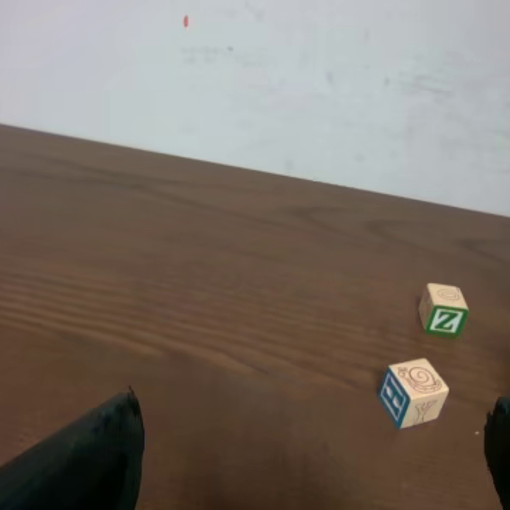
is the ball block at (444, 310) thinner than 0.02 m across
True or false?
False.
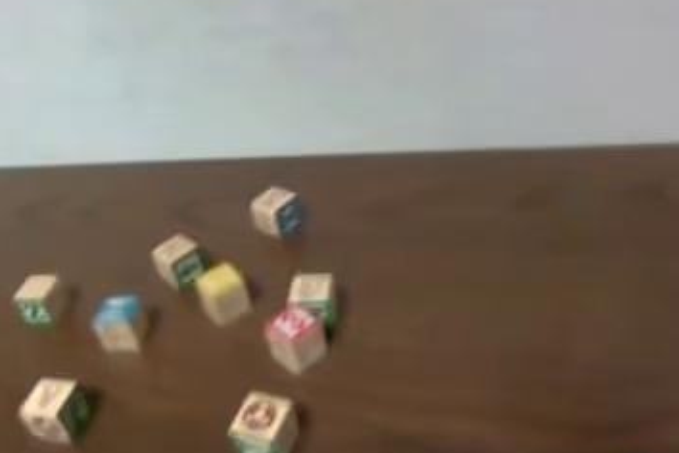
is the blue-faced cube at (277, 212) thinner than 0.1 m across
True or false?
True.
